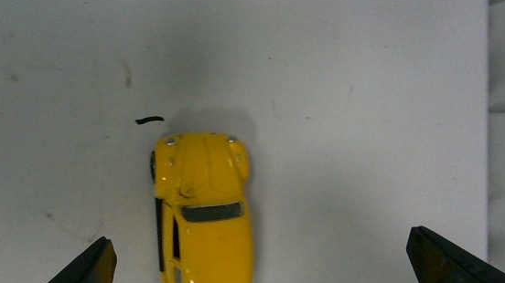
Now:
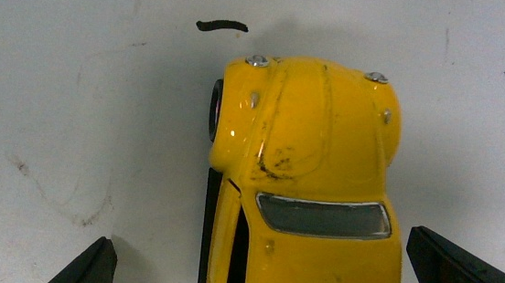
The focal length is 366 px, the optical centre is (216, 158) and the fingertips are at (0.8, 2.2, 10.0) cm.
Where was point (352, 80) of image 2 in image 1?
[219, 143]
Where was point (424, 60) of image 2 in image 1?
[263, 118]
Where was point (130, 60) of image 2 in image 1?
[102, 147]
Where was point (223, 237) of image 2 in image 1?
[167, 232]
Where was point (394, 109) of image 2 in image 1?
[242, 153]
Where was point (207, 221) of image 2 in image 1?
[158, 226]
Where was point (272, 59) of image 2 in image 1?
[178, 137]
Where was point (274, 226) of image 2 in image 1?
[190, 221]
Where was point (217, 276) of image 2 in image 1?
[167, 251]
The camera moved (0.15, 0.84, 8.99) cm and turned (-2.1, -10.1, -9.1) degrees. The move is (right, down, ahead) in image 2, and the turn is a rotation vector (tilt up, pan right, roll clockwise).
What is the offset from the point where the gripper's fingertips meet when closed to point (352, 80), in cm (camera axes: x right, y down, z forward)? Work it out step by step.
In image 1: (219, 143)
Lens distortion: small
Corrected for the turn = (219, 143) rotated by (2.1, 10.1, 9.1) degrees = (288, 135)
Parallax in x = 288 - 352 = -64 px
Pixels from centre = 288 - 216 = 72 px
Depth = (focal length · move right - pixels from centre · move ahead) / parallax = (366 · 0.15 - 72 · 8.99) / (-64) = (54.9 - 647.28) / (-64) = -592.38 / (-64) = 9.3 cm
Right of the camera = (x - centre x) · depth / focal length = (352 - 216) · 9.3 / 366 = 3.5 cm
Down from the camera = (y - centre y) · depth / focal length = (80 - 158) · 9.3 / 366 = -2.0 cm
From the fingertips = (right, down, depth) - fingertips = (3.5, -2.0, 9.3) - (0.8, 2.2, 10.0) = (2.7, -4.2, -0.7) cm
Would closing now pinch that exact spot? no
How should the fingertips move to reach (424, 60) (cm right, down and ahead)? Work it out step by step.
In image 1: (263, 118)
Lens distortion: small
Corrected for the turn = (263, 118) rotated by (2.1, 10.1, 9.1) degrees = (338, 116)
Parallax in x = 338 - 424 = -86 px
Pixels from centre = 338 - 216 = 122 px
Depth = (focal length · move right - pixels from centre · move ahead) / parallax = (366 · 0.15 - 122 · 8.99) / (-86) = (54.9 - 1096.78) / (-86) = -1041.88 / (-86) = 12.1 cm
Right of the camera = (x - centre x) · depth / focal length = (424 - 216) · 12.1 / 366 = 6.9 cm
Down from the camera = (y - centre y) · depth / focal length = (60 - 158) · 12.1 / 366 = -3.2 cm
From the fingertips = (right, down, depth) - fingertips = (6.9, -3.2, 12.1) - (0.8, 2.2, 10.0) = (6.1, -5.4, 2.1) cm
Would closing now pinch that exact spot? no
